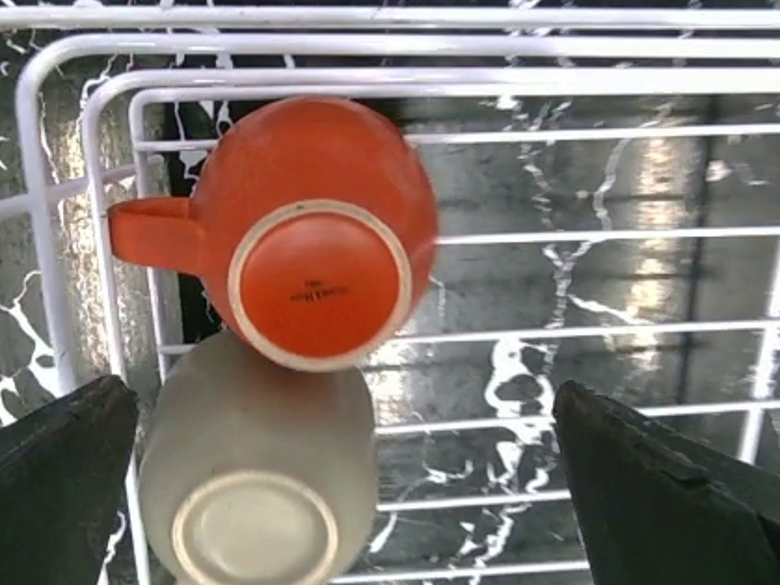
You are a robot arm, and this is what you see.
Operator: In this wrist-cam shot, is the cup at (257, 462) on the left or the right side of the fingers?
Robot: My answer: left.
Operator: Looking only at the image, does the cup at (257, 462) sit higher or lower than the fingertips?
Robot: In the image, the cup at (257, 462) appears lower than the fingertips.
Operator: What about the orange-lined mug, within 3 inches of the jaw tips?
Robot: Yes
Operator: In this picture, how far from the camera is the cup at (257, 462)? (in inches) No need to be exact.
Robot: Close to 7 inches.
